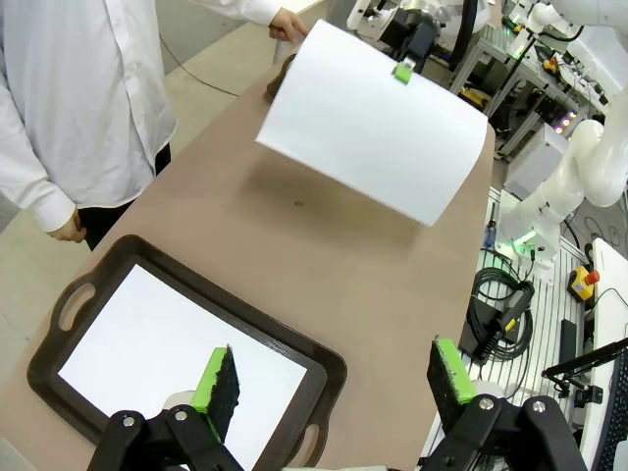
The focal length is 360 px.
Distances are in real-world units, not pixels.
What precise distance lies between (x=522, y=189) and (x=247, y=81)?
1918 millimetres

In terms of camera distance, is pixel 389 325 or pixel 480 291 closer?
pixel 389 325

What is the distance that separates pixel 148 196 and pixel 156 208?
29 mm

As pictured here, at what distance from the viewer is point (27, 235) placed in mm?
1339

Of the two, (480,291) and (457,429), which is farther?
(480,291)

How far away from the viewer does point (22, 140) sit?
40.6 centimetres

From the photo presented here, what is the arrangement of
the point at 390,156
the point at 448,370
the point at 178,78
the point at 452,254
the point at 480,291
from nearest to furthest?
the point at 448,370, the point at 390,156, the point at 452,254, the point at 480,291, the point at 178,78

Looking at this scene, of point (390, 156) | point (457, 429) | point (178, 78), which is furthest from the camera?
point (178, 78)

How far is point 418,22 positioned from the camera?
47.5 centimetres

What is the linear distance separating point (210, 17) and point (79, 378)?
8.174 ft

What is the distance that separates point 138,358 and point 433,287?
49.1 cm

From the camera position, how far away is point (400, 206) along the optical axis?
522 millimetres

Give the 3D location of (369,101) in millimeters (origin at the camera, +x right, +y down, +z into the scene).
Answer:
(75, -183, 442)

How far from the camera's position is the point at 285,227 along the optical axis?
1.934ft

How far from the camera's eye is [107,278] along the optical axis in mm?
469

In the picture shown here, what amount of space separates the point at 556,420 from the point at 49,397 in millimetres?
541

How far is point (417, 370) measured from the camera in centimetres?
52.3

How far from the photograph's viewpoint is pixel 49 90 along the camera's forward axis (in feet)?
1.31

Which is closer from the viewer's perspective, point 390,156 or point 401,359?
point 390,156

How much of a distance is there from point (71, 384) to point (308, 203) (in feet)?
1.59

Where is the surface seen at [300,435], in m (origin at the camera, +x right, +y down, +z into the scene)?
(-0.016, 0.267, 0.435)

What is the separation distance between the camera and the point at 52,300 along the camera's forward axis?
4.089 ft

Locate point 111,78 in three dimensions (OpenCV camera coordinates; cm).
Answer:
(-32.6, -26.2, 46.8)
